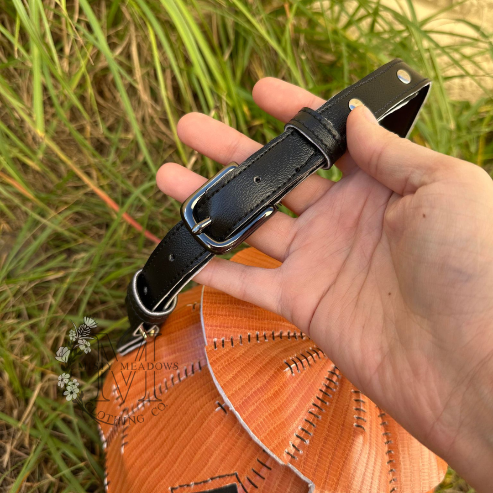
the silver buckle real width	3.7 centimetres.
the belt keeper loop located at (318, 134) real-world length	3.1 centimetres.
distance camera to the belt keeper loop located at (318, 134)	27.3 centimetres.
